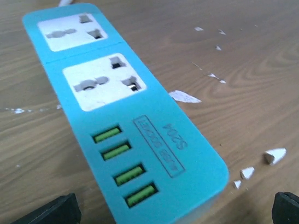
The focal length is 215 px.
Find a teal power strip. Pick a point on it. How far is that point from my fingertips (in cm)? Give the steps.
Where the fingertips would meet: pixel (176, 208), depth ≈ 9.5 cm
Teal power strip: pixel (126, 119), depth ≈ 9.8 cm
Ahead = object depth - fingertip depth = 9.8 - 9.5 = 0.3 cm
Right of the fingertips ≈ -2.2 cm
Down from the fingertips ≈ -4.0 cm
Straight-line distance = √(ahead² + right² + down²) = √(0.3² + (-2.2)² + (-4.0)²) = 4.6 cm
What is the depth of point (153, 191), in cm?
8.3
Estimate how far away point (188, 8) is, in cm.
22.5
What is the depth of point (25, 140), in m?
0.120
